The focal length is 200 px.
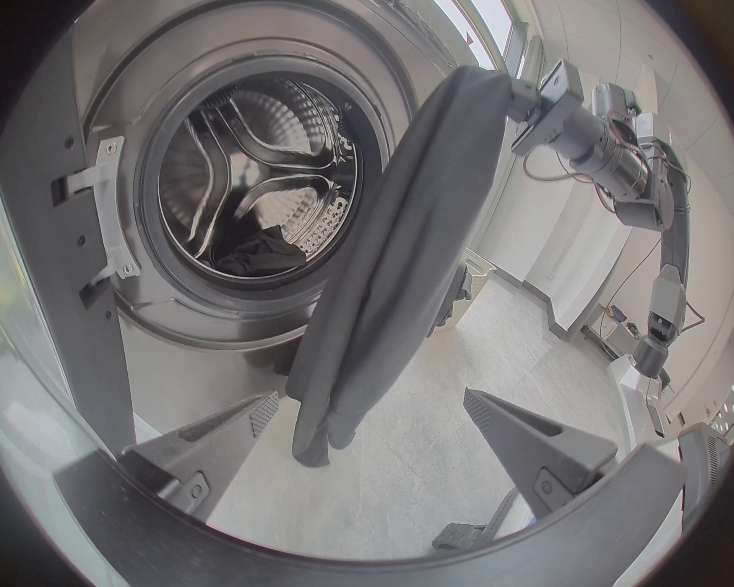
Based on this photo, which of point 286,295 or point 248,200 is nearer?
point 286,295

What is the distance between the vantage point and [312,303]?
1.106 feet

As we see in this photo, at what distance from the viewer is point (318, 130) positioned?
418 millimetres

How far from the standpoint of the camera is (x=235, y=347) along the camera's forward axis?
10.53 inches

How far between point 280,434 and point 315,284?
1.184ft

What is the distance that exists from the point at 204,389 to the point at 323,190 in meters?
0.55

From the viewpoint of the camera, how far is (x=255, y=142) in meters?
0.33

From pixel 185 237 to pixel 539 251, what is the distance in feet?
8.72

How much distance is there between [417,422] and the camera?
49.6cm

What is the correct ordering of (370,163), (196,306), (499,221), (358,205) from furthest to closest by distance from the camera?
1. (499,221)
2. (358,205)
3. (370,163)
4. (196,306)

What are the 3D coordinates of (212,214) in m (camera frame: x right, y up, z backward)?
(-0.343, 0.177, -0.357)

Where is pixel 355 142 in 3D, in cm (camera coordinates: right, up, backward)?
(-1.7, 23.1, -25.8)

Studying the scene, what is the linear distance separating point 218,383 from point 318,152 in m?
0.57

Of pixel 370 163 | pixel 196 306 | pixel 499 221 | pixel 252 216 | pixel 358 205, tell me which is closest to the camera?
pixel 196 306

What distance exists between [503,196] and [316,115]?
2144 millimetres

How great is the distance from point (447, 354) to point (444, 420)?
0.999 ft

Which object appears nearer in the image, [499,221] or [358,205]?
[358,205]

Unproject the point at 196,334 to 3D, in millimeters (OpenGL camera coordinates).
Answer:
(-228, -54, -215)

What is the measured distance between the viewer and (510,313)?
1323 millimetres

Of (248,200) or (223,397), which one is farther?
(248,200)

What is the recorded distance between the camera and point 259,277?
30.9cm

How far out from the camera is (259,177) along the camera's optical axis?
1.240 ft

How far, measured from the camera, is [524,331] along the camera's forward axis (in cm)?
116.1
